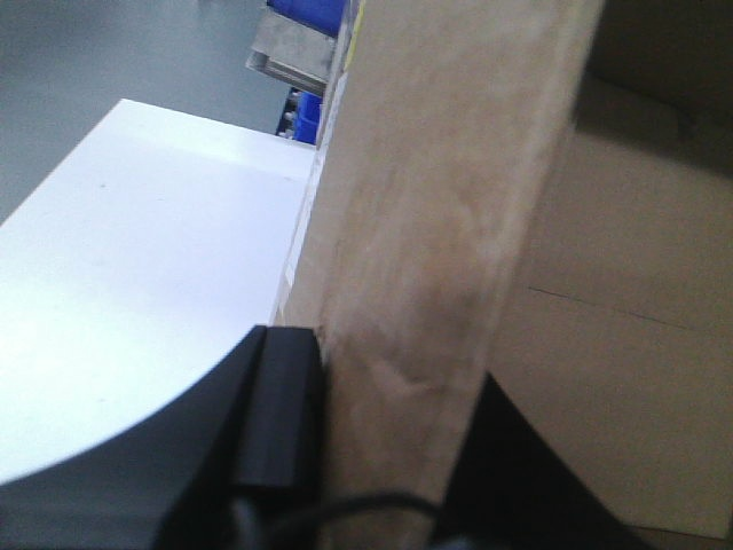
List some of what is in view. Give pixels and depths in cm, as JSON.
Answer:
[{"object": "white table", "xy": [149, 252], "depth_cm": 69.3}]

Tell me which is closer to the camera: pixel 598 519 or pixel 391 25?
pixel 598 519

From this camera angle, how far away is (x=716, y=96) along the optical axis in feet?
1.143

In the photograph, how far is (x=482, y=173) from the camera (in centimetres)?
7.0

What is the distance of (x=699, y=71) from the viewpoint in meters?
0.323

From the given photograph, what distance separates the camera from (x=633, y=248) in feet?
1.190

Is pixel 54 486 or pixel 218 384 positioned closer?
pixel 54 486

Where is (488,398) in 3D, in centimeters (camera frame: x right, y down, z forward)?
(2.1, 2.3, 8.7)

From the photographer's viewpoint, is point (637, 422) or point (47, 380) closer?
point (637, 422)

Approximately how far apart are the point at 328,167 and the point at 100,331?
437 millimetres

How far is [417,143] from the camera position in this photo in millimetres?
99

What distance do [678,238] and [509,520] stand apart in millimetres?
365

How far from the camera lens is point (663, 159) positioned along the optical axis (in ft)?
1.204

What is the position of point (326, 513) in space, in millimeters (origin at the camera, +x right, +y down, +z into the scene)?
(-4, 39, 83)

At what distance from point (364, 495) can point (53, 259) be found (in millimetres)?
651

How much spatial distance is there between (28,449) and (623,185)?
19.35 inches

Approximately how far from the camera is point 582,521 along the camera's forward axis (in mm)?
64

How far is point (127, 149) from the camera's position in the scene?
842 mm
